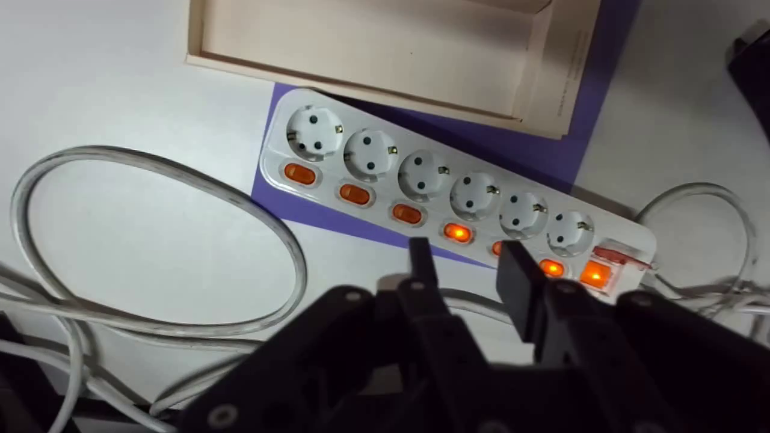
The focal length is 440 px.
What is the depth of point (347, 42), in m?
0.329
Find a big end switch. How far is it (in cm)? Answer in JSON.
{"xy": [595, 275], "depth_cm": 36.0}
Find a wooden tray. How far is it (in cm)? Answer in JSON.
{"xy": [556, 72], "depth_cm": 33.0}
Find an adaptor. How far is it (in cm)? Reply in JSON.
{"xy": [441, 201], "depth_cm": 33.1}
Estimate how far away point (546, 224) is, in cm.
34.1
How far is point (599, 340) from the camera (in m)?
0.096
